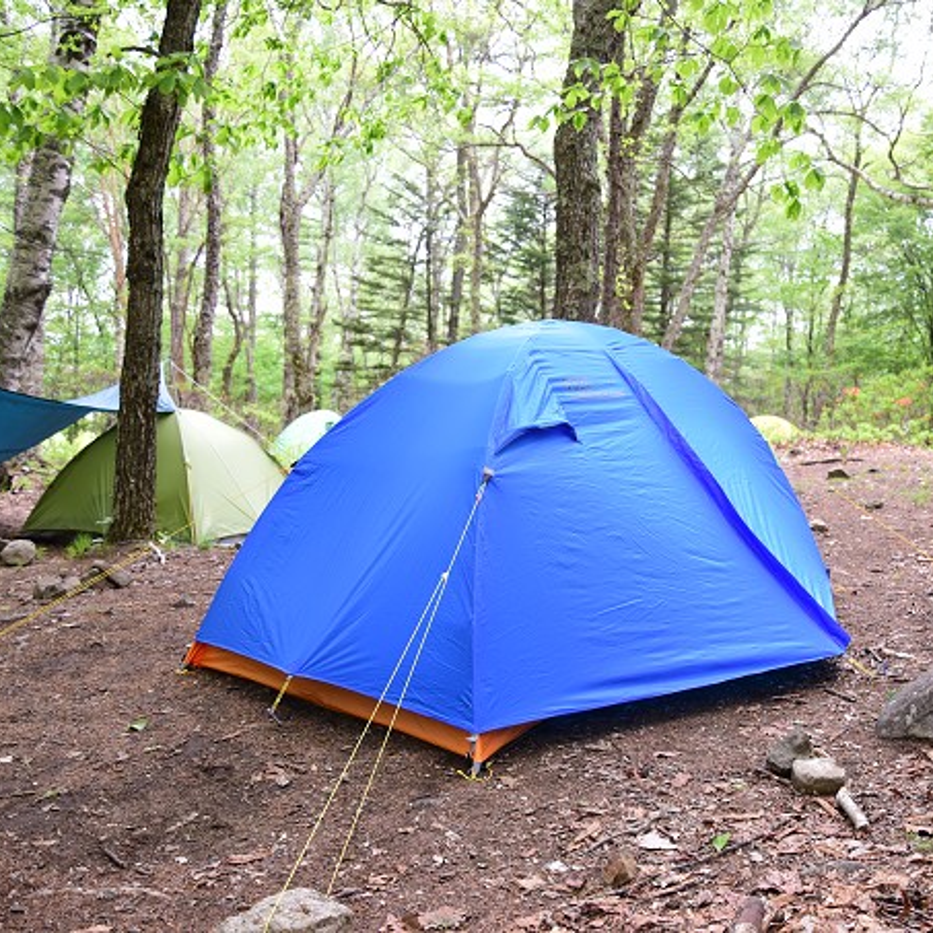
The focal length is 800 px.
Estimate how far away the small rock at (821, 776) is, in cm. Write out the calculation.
Endpoints: (789, 777), (847, 777)
Actual size ≈ 20.9 cm
Size in pixels = 847 − 789 = 58 px
Distance = focal length × actual size / size in pixels = 800 × 20.9 / 58 = 288.3 cm
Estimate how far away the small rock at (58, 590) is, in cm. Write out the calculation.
Endpoints: (33, 586), (78, 583)
Actual size ≈ 30.2 cm
Size in pixels = √((78 − 33)² + (586 − 583)²) = 45 px
Distance = focal length × actual size / size in pixels = 800 × 30.2 / 45 = 536.9 cm
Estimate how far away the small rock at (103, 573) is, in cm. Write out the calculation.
Endpoints: (86, 573), (133, 581)
Actual size ≈ 33.7 cm
Size in pixels = √((133 − 86)² + (581 − 573)²) = 48 px
Distance = focal length × actual size / size in pixels = 800 × 33.7 / 48 = 561.7 cm
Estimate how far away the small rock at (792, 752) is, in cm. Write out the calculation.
Endpoints: (769, 771), (810, 734)
Actual size ≈ 21.4 cm
Size in pixels = √((810 − 769)² + (771 − 734)²) = 55 px
Distance = focal length × actual size / size in pixels = 800 × 21.4 / 55 = 311.3 cm
